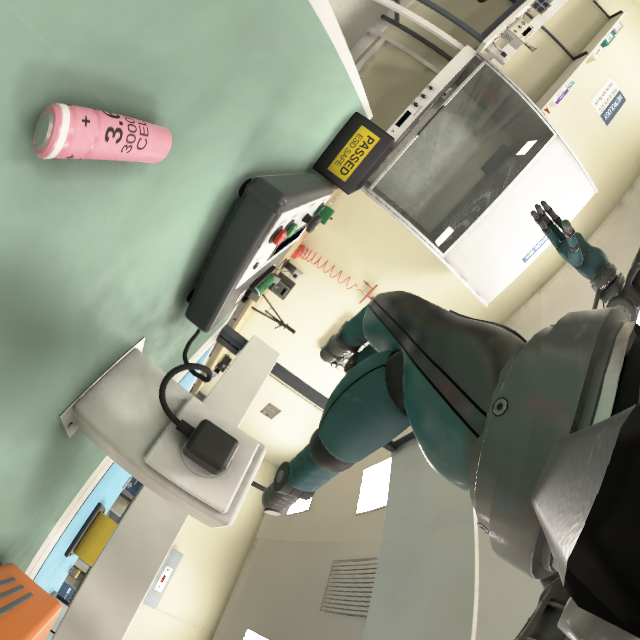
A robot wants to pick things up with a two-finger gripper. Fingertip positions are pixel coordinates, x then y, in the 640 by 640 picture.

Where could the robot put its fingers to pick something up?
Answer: [[87, 176], [128, 84]]

